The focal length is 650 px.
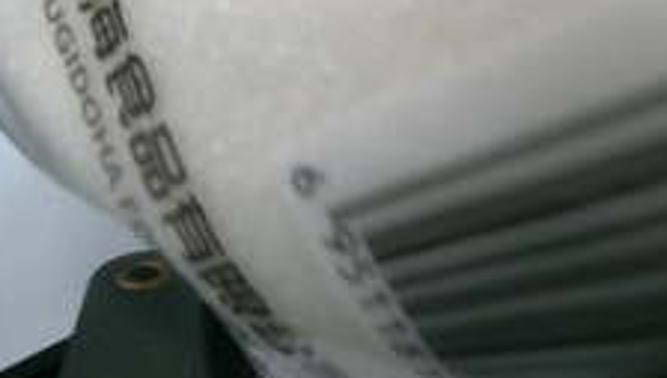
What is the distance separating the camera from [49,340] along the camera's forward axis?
0.227m

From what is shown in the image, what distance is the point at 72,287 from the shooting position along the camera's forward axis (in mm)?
239

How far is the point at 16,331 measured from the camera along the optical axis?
0.767 feet

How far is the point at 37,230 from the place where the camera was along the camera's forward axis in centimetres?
26.0

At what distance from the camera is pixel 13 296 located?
0.798ft
